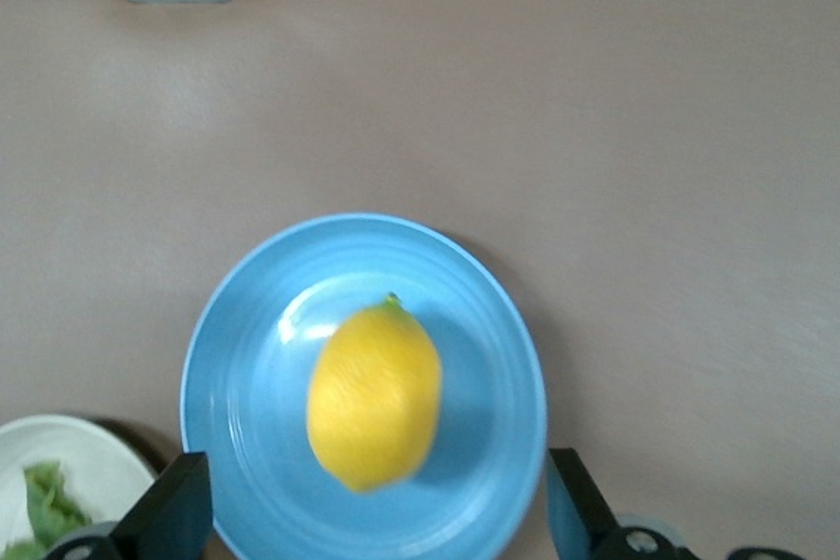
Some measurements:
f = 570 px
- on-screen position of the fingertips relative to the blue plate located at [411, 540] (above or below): above
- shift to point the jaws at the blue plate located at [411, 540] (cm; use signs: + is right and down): (0.9, 9.9)
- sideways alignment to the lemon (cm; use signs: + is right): -0.8
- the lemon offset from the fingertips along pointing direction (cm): 8.4
